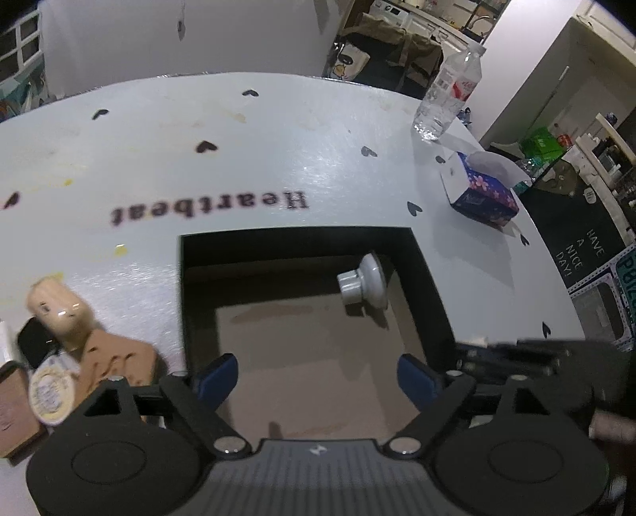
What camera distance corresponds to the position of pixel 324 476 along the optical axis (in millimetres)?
51

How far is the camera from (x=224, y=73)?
431mm

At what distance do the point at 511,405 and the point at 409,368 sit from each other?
5.8cm

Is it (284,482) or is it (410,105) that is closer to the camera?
(284,482)

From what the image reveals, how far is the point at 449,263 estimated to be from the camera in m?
0.352

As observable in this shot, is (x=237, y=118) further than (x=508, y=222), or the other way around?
(x=508, y=222)

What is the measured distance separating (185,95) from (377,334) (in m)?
0.464

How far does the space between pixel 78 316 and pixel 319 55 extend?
4.049ft

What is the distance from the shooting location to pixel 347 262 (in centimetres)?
28.5

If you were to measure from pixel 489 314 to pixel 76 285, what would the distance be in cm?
47.0

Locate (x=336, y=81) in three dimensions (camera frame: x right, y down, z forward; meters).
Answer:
(0.041, -0.438, 0.511)

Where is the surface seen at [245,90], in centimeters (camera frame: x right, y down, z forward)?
(-12.4, -34.3, 41.6)

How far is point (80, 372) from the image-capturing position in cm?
17.0

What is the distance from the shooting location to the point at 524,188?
133.0 cm

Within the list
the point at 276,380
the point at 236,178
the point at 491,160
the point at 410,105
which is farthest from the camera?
the point at 410,105

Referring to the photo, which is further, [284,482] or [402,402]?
[402,402]

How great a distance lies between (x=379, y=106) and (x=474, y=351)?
515mm

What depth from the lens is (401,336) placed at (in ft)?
0.931

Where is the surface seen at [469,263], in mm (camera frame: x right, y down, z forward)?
(206, -35, 364)

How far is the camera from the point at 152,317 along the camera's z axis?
0.228 m

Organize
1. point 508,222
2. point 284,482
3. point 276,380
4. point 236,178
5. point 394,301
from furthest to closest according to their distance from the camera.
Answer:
point 508,222, point 236,178, point 394,301, point 276,380, point 284,482

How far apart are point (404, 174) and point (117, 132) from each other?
43.3 cm

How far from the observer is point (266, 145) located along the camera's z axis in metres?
0.360
